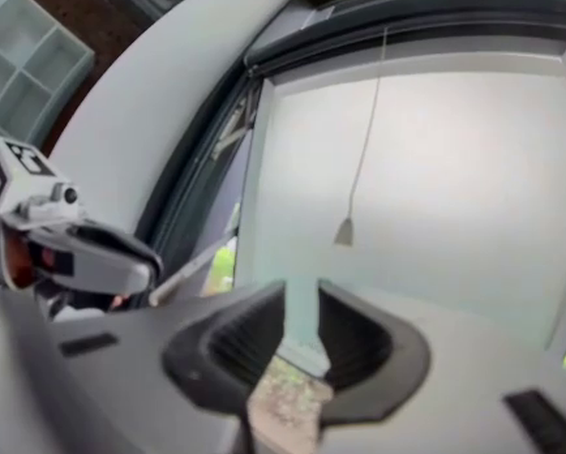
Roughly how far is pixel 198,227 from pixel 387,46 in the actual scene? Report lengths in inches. Roughly 25.1 inches in a straight line.
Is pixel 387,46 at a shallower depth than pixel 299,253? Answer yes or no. yes
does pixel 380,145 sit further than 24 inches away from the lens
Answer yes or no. no
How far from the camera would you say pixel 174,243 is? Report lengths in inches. It's roughly 17.8 inches from the lens.
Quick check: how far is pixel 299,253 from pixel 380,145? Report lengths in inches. 12.6 inches or so.
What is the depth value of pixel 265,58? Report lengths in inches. Approximately 16.1 inches.
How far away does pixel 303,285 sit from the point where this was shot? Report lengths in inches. It's about 19.6 inches away.
